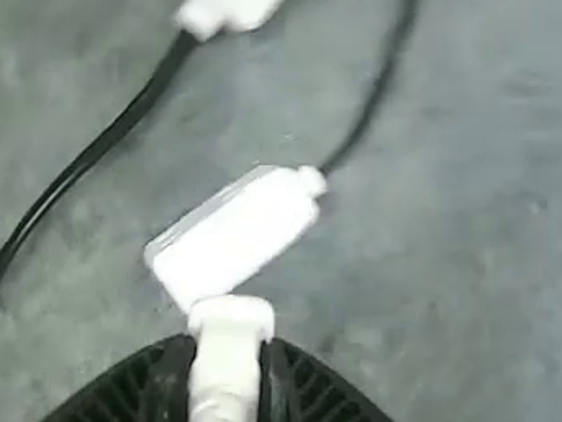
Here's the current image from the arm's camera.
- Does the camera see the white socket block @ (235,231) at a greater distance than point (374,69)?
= No
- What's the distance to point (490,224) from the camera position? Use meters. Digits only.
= 0.282
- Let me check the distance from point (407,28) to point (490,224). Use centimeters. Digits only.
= 8.0
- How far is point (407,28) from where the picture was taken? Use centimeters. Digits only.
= 26.3
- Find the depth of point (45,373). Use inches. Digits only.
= 9.1
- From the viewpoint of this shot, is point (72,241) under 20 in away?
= Yes
